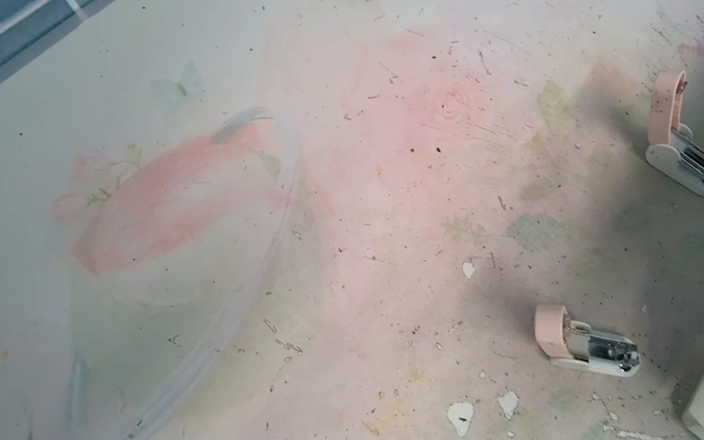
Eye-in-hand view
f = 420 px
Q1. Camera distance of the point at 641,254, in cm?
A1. 31.7 centimetres.

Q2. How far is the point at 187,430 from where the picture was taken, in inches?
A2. 11.4 inches.

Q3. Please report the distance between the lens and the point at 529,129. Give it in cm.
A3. 36.0 centimetres.

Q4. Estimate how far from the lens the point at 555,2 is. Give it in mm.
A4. 410 millimetres.

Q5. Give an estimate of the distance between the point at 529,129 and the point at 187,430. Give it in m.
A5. 0.342 metres.

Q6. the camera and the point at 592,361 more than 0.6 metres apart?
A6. No.

